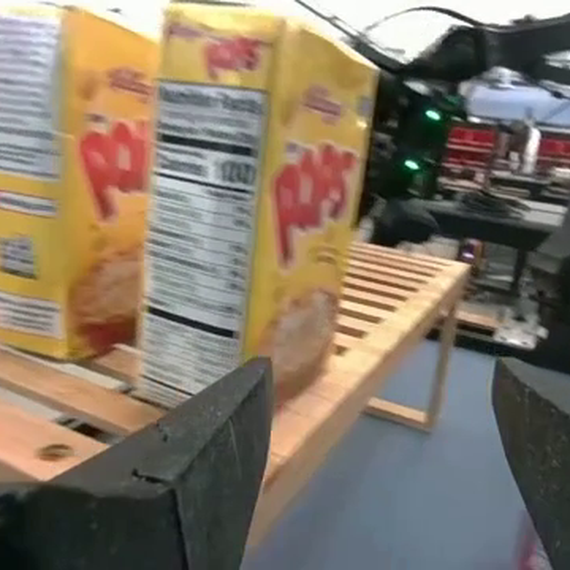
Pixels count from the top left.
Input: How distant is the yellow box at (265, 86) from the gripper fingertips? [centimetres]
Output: 7.7
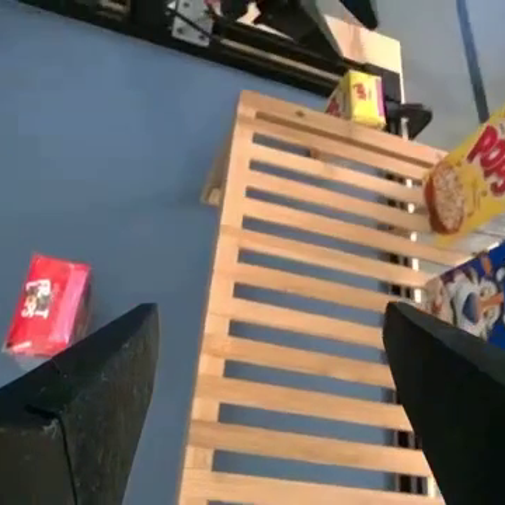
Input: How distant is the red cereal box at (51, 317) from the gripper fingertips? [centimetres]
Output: 25.3
